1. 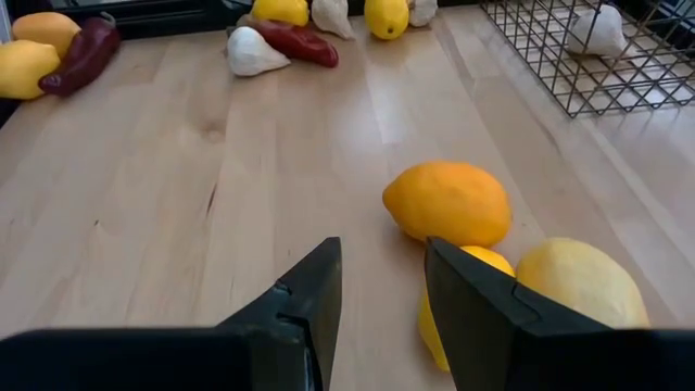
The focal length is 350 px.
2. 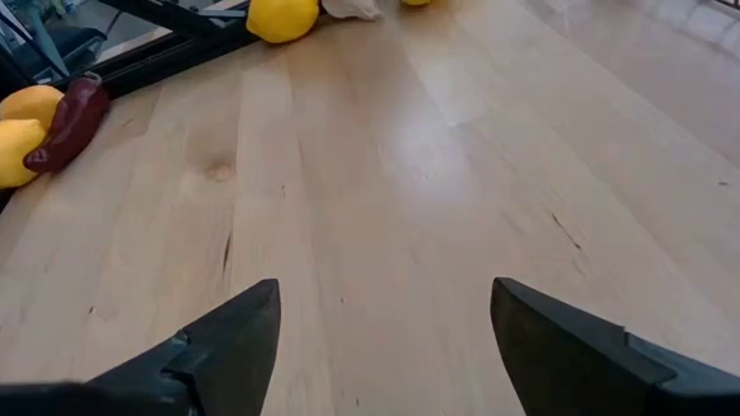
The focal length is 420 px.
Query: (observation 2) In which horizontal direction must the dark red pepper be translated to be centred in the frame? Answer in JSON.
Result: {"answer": "right"}
